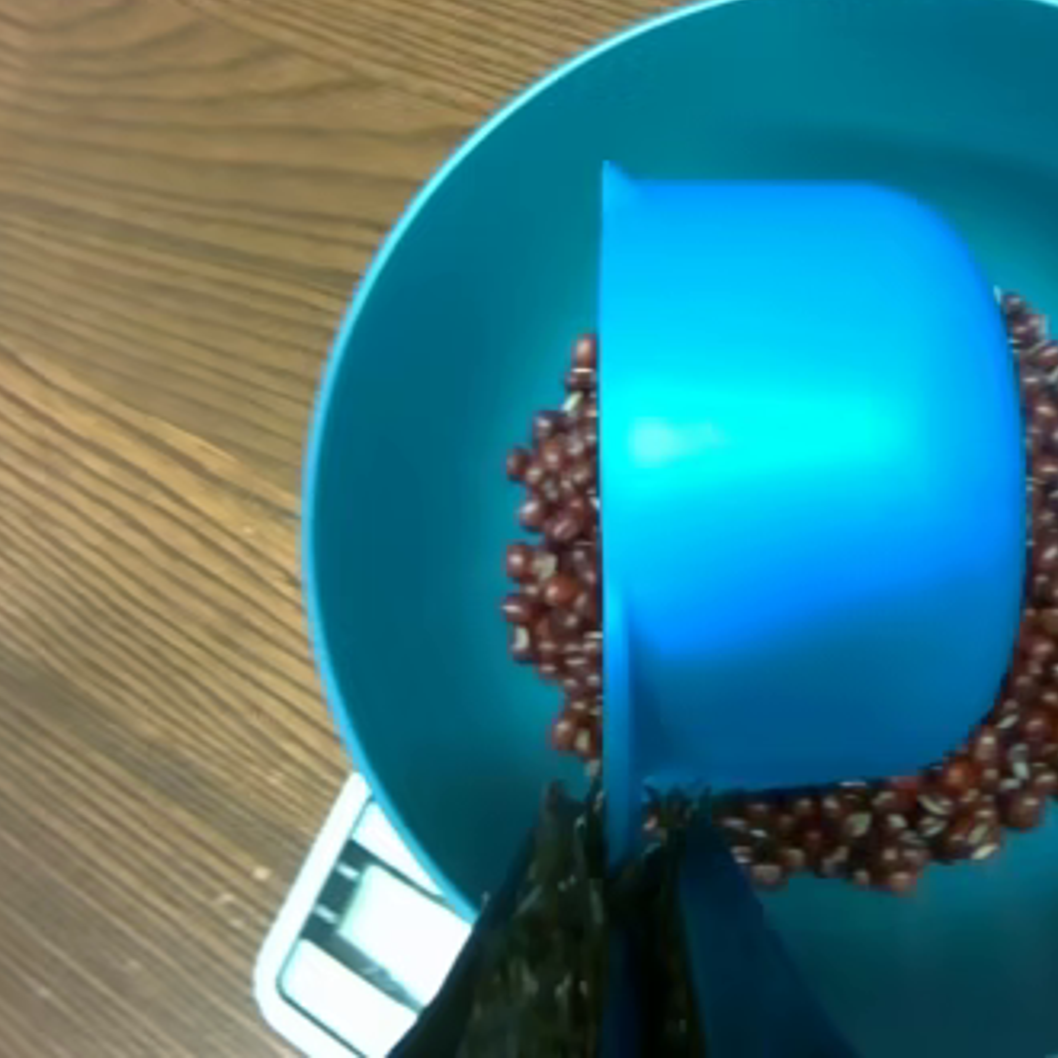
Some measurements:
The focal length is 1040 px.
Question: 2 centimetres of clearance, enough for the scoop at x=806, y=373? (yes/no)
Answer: No

